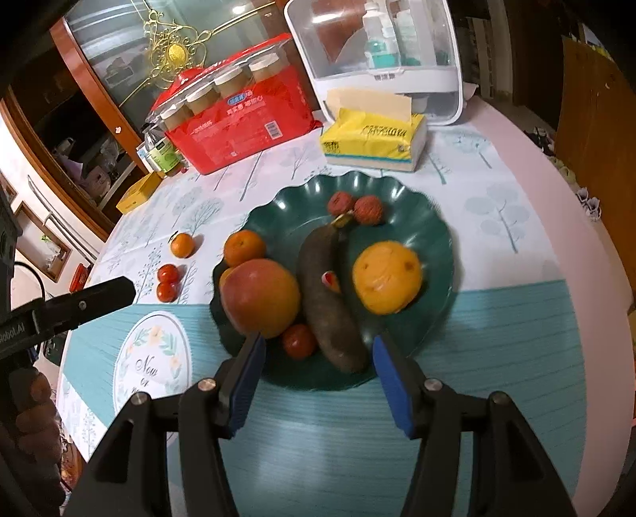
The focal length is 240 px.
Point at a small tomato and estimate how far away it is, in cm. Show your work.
Location: (299, 341)
Opposite edges: (290, 327), (307, 357)
Span in the image = sqrt((307 - 290)^2 + (357 - 327)^2) = 34 px
True span ≈ 2.7 cm
Depth = focal length * true span / span in the image = 240 * 2.7 / 34 = 19.1 cm
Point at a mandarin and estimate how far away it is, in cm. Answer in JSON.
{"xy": [243, 247], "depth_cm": 23.9}
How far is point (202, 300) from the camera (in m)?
0.276
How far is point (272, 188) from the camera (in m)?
0.354
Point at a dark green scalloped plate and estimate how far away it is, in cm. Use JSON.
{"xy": [421, 207], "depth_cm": 21.4}
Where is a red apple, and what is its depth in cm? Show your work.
Location: (260, 296)
Opposite edges: (246, 261), (277, 336)
Span in the image = sqrt((277 - 246)^2 + (336 - 261)^2) = 81 px
True span ≈ 6.4 cm
Depth = focal length * true span / span in the image = 240 * 6.4 / 81 = 19.0 cm
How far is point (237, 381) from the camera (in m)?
0.080
